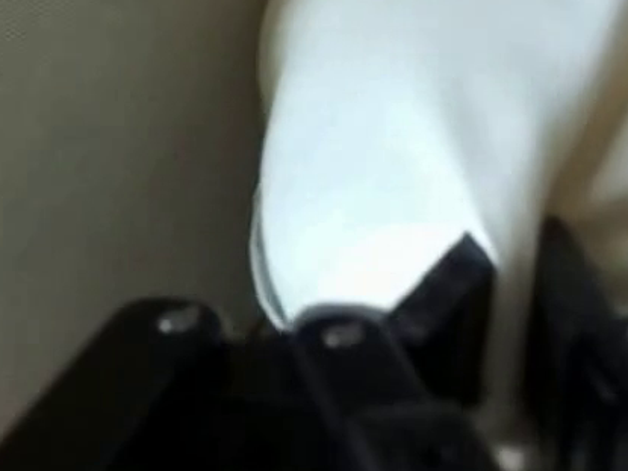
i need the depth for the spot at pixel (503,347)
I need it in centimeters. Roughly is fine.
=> 16
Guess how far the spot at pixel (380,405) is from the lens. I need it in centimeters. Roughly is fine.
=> 11
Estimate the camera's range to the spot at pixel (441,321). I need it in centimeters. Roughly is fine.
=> 13
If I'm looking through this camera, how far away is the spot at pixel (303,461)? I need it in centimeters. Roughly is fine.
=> 12
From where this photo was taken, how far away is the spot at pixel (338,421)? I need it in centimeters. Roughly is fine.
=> 11
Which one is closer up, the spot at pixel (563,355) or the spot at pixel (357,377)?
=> spot at pixel (357,377)
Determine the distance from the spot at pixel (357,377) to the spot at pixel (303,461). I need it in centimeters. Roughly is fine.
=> 1
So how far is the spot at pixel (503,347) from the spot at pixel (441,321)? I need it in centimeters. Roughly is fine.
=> 3
